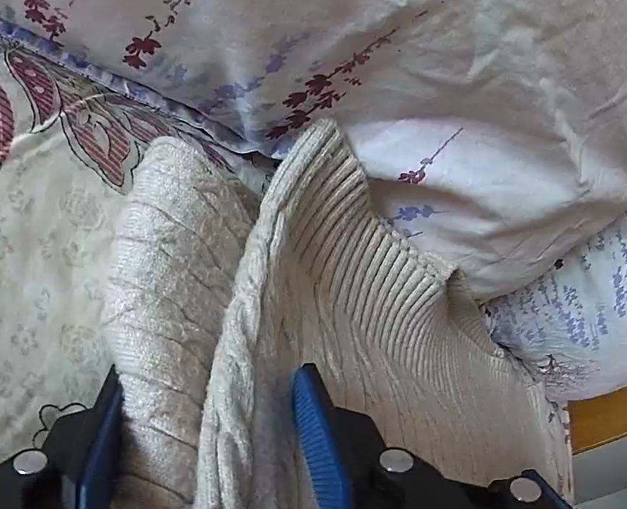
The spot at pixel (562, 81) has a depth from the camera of 0.149 metres.
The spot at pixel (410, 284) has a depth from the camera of 0.207 metres.
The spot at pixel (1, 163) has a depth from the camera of 0.103 metres.
